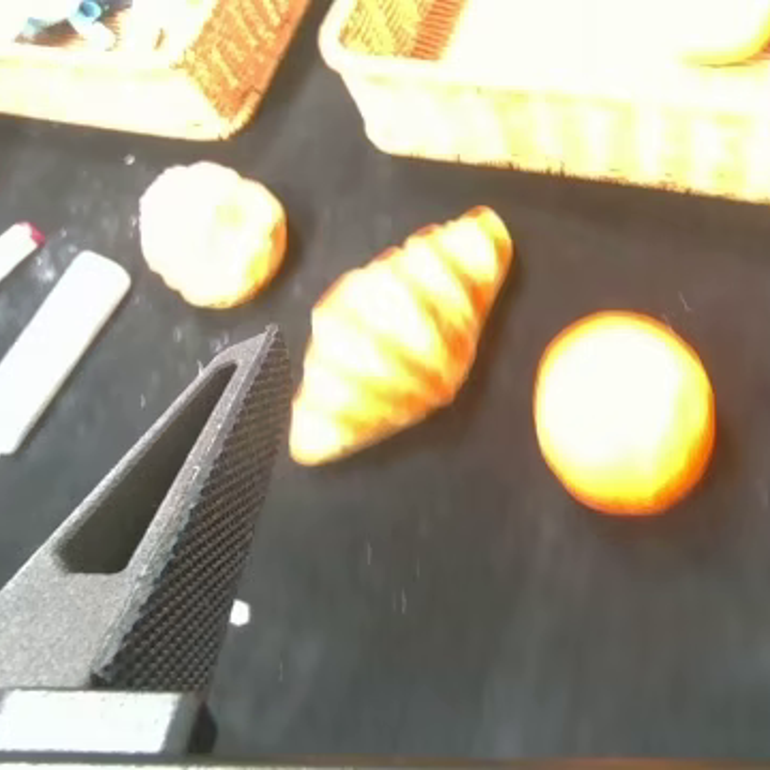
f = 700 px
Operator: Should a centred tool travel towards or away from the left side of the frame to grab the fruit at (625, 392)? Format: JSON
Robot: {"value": "away from"}
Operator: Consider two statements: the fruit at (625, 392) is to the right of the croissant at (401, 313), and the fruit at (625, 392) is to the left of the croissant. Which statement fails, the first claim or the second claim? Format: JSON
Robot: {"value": "the second claim"}
